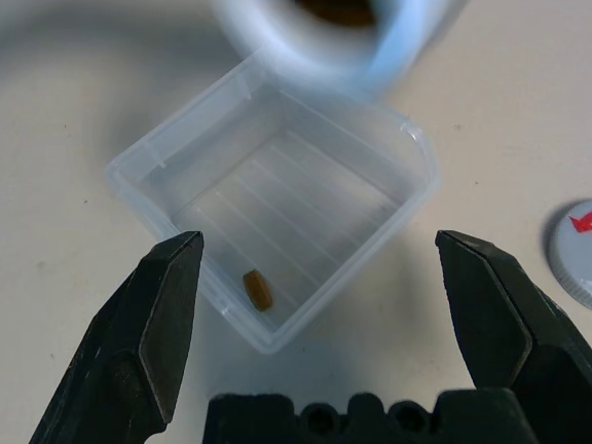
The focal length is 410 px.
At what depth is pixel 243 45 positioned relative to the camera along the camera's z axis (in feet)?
0.91

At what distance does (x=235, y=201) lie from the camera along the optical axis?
20.4 centimetres

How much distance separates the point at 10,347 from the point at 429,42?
0.28m

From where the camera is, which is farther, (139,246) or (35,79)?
(35,79)

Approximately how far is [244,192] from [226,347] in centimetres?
7.8

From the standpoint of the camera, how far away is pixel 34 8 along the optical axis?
14.70 inches

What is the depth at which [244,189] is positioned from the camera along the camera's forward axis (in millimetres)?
207

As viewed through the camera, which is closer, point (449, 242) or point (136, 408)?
point (136, 408)

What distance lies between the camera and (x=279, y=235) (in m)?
0.19

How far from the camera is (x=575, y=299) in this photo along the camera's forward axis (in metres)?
0.15

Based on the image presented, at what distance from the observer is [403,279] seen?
16.8 centimetres

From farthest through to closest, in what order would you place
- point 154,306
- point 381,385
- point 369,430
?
point 381,385 > point 154,306 > point 369,430

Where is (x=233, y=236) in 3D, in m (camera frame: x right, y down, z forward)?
(-0.030, 0.007, 0.192)

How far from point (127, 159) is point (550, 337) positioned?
178mm

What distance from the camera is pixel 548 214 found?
170 millimetres

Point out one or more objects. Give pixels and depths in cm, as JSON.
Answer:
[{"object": "box", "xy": [275, 197], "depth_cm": 20.1}, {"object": "grey cap", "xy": [590, 255], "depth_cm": 15.2}]

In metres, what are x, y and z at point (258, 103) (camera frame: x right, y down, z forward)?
(-0.020, -0.065, 0.219)

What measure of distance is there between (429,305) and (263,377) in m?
0.07
